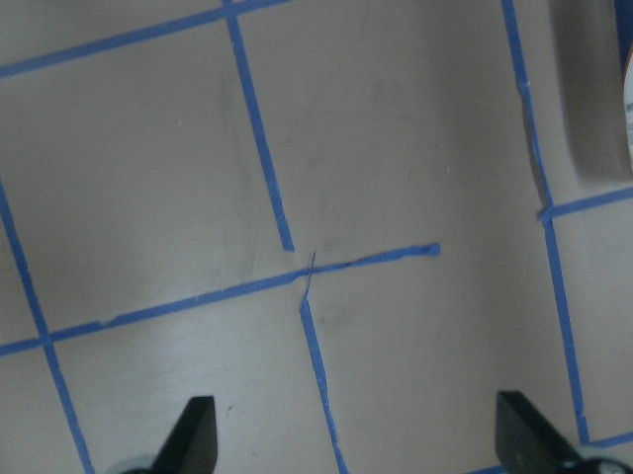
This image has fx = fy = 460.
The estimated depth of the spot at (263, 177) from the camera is 418 millimeters.
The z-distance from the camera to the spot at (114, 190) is 418 millimeters.
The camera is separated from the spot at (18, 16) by 396 millimeters.
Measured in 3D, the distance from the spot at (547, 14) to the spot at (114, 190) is 417 millimeters.
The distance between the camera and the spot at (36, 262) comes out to 425 millimeters.
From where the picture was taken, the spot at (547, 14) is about 404 millimeters away.
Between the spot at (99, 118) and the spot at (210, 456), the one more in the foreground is the spot at (210, 456).
